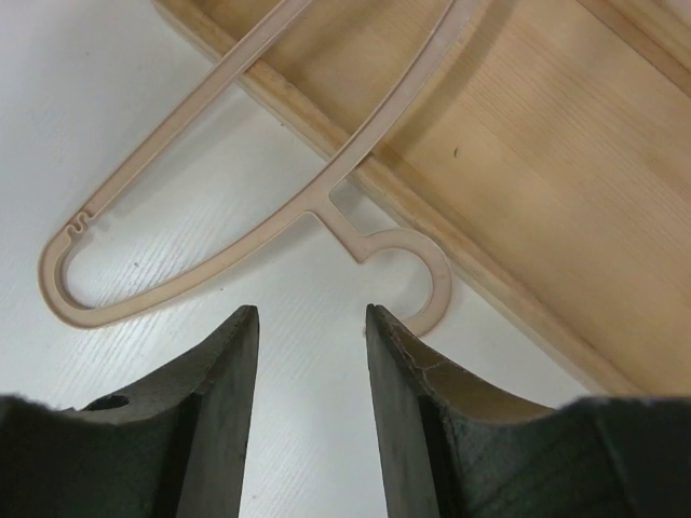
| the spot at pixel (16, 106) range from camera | 34.8 centimetres. |
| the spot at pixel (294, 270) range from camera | 35.7 centimetres. |
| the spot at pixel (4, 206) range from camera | 34.6 centimetres. |
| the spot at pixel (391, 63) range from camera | 35.9 centimetres. |
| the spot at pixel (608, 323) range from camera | 36.7 centimetres. |
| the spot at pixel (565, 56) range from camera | 36.7 centimetres. |
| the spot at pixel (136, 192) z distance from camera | 35.3 centimetres. |
